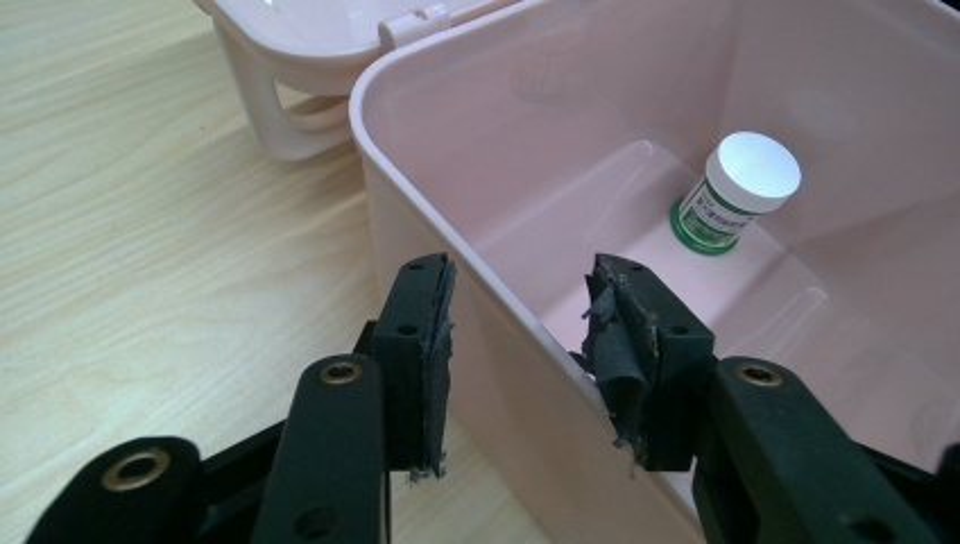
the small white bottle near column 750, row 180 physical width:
3.2 centimetres
